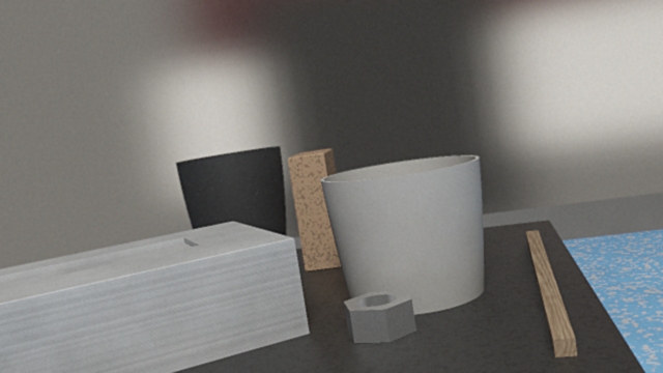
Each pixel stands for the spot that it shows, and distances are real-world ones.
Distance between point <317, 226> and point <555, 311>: 23.1 cm
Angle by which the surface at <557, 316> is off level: 0°
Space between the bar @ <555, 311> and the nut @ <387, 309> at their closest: 6.3 cm
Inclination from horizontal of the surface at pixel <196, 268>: 90°
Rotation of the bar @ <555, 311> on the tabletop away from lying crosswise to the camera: 77°
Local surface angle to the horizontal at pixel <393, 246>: 85°
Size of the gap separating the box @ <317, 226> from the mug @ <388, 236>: 3.8 cm
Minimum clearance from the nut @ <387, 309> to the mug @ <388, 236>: 0.9 cm
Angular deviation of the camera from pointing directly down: 84°
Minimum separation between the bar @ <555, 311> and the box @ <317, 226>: 13.7 cm
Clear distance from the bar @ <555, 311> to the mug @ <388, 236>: 2.9 cm
